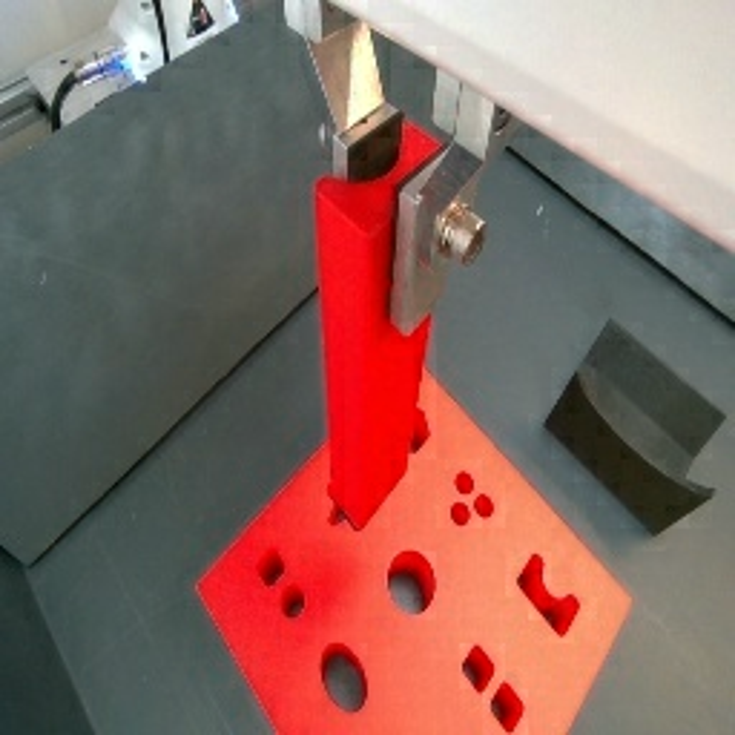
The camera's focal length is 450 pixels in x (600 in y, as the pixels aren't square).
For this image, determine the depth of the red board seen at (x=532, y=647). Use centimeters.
31.4
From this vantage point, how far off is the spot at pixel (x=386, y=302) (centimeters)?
14.5
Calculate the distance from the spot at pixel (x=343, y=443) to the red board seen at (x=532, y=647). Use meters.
0.214
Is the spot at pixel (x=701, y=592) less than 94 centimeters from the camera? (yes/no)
yes
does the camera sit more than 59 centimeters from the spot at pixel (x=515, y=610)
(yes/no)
no
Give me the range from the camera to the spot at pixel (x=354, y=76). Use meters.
0.121
